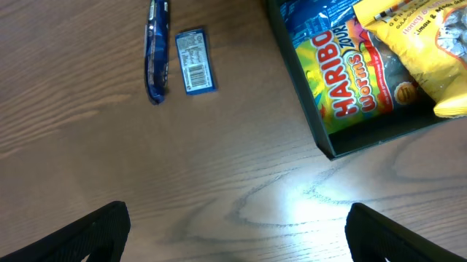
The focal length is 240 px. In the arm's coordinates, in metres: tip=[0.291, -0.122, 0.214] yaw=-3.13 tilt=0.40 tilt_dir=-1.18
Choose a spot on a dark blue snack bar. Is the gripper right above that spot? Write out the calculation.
Dark blue snack bar: at (192, 40)
Spot straight below the gripper: (260, 142)
Error right in the image: about -0.085 m
Error up in the image: about 0.130 m
Image right, in the arm's axes = (cos(yaw), sin(yaw)) = (cos(-3.13), sin(-3.13)) = (-1.000, -0.012)
Image up, in the arm's axes = (-sin(yaw), cos(yaw)) = (0.012, -1.000)
Move = error right * image right + error up * image up = -0.085 * (-1.000, -0.012) + 0.130 * (0.012, -1.000) = (0.087, -0.129) m
New position = tip + move = (0.291, -0.122) + (0.087, -0.129) = (0.378, -0.251) m
Length of the move = sqrt(0.087^2 + (-0.129)^2) = 0.156 m
Lined up (within 0.02 m)? 0.156 >= 0.02, so no
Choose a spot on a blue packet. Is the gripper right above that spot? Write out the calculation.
Blue packet: at (156, 41)
Spot straight below the gripper: (260, 142)
Error right in the image: about -0.132 m
Error up in the image: about 0.131 m
Image right, in the arm's axes = (cos(yaw), sin(yaw)) = (cos(-3.13), sin(-3.13)) = (-1.000, -0.012)
Image up, in the arm's axes = (-sin(yaw), cos(yaw)) = (0.012, -1.000)
Move = error right * image right + error up * image up = -0.132 * (-1.000, -0.012) + 0.131 * (0.012, -1.000) = (0.134, -0.129) m
New position = tip + move = (0.291, -0.122) + (0.134, -0.129) = (0.425, -0.251) m
Length of the move = sqrt(0.134^2 + (-0.129)^2) = 0.186 m
Lined up (within 0.02 m)? 0.186 >= 0.02, so no
